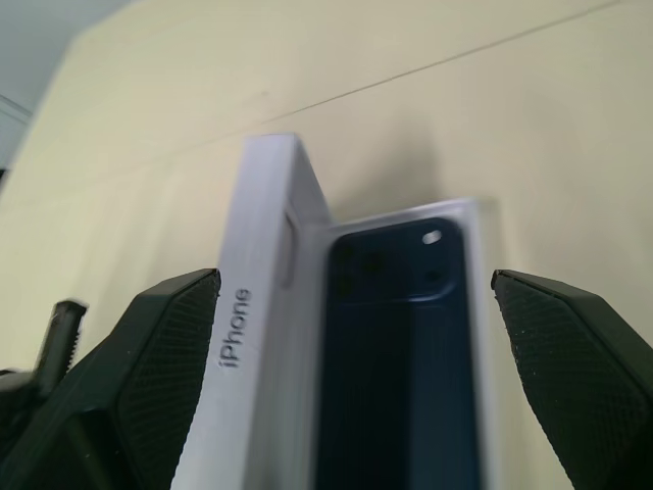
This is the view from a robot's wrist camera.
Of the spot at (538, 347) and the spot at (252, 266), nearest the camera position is the spot at (538, 347).
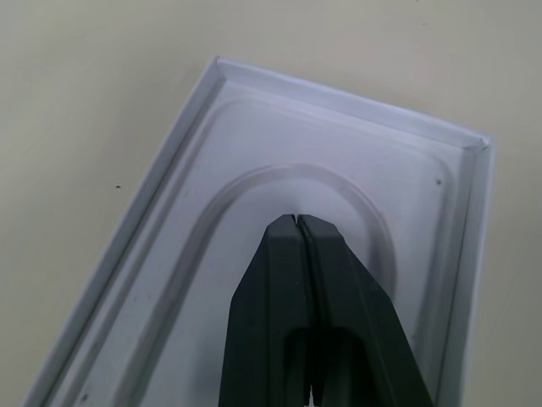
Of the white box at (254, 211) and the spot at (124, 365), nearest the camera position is the spot at (124, 365).
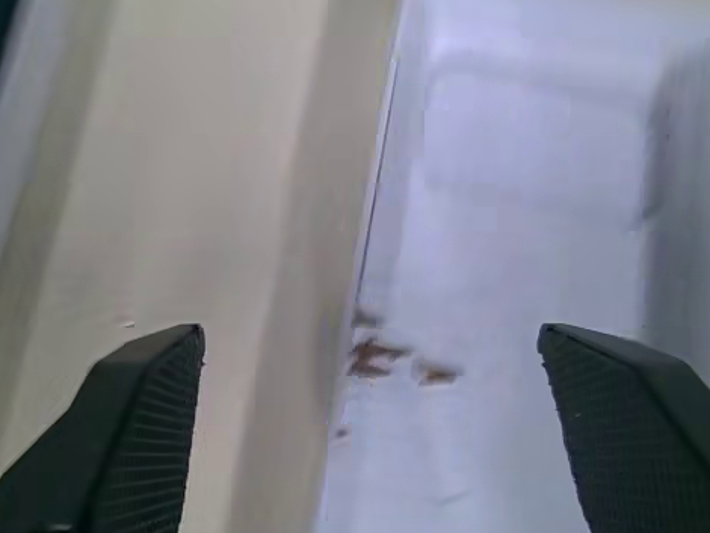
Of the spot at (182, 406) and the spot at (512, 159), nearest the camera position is the spot at (182, 406).
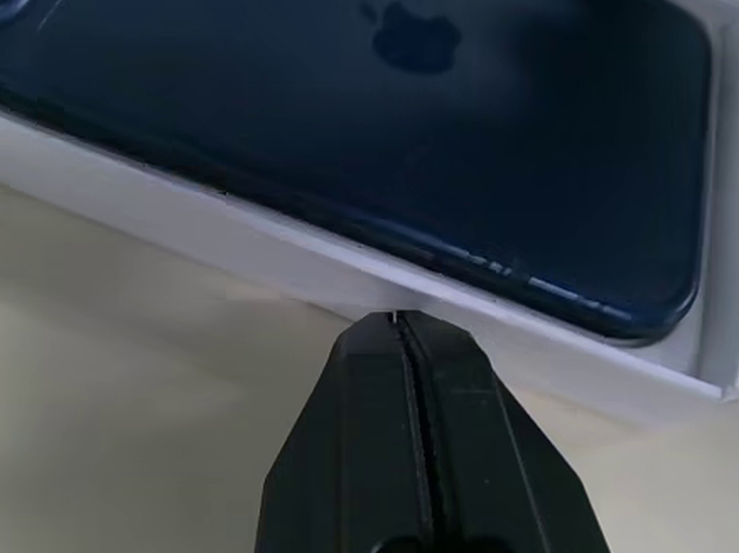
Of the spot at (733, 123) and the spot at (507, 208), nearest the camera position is the spot at (507, 208).
